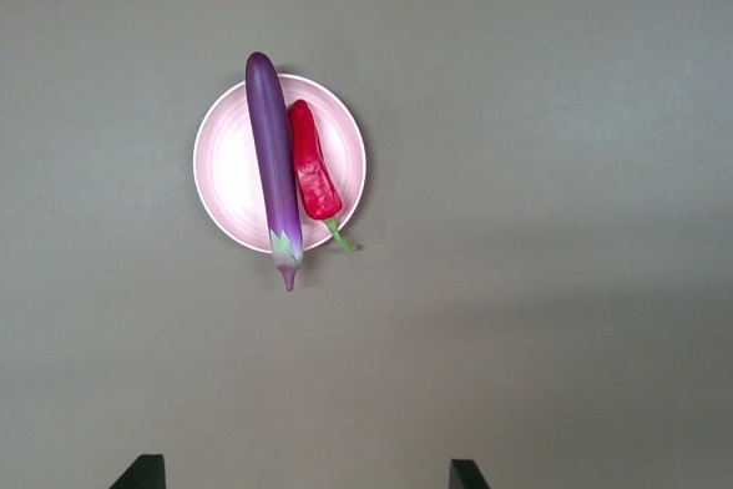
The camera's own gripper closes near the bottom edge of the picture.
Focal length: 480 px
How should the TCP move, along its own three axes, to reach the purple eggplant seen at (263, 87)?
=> left 0.067 m, then up 0.255 m, then forward 0.354 m
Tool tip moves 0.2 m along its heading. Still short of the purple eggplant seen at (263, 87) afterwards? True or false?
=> true
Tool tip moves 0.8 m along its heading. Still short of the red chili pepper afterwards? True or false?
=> false
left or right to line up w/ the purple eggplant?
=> left
